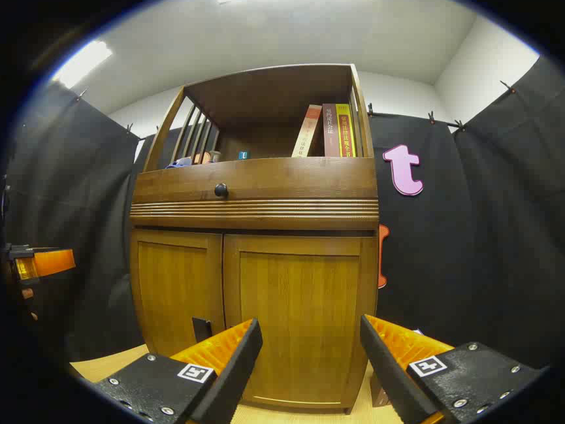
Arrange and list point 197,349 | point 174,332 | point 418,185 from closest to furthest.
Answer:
point 197,349, point 174,332, point 418,185

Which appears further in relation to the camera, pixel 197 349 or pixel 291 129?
pixel 291 129

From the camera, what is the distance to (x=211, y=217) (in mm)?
405

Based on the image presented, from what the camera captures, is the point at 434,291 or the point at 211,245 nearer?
the point at 211,245

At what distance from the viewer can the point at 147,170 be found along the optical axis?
48.9 centimetres

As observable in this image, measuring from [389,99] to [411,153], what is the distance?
116.0 cm

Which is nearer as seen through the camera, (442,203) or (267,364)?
(267,364)

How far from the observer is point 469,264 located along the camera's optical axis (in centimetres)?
69.4

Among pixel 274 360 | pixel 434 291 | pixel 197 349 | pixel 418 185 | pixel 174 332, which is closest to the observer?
pixel 197 349

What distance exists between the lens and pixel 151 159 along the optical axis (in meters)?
0.50

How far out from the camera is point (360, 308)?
326 millimetres

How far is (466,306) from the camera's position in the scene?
63.8 centimetres

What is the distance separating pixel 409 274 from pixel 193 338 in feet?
2.96

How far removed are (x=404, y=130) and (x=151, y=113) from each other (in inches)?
91.82

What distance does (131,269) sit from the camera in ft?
1.39

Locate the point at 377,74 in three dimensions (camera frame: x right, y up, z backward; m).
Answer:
(1.016, 1.785, -1.690)

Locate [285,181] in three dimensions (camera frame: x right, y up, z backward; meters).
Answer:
(0.005, 0.067, -0.400)

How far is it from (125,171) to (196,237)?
105.1 cm

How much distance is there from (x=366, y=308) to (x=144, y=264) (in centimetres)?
51.8

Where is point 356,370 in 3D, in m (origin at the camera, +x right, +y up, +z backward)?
(0.145, -0.374, -0.296)

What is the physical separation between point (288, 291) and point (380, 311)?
709 mm

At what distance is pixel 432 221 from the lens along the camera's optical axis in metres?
0.82

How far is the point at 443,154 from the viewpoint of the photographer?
873 millimetres
